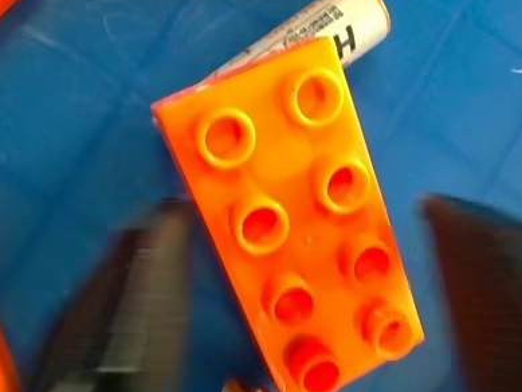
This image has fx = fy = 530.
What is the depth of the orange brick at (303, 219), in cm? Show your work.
Real span ≈ 3.1 cm
Opposite edges: (220, 257), (379, 185)
Span in the image = sqrt((379 - 220)^2 + (257 - 185)^2) = 175 px
Distance from the camera = focal length * real span / span in the image = 530 * 3.1 / 175 = 9.4 cm
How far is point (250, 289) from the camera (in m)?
0.09
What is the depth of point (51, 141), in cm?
10.9
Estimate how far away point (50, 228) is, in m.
0.11
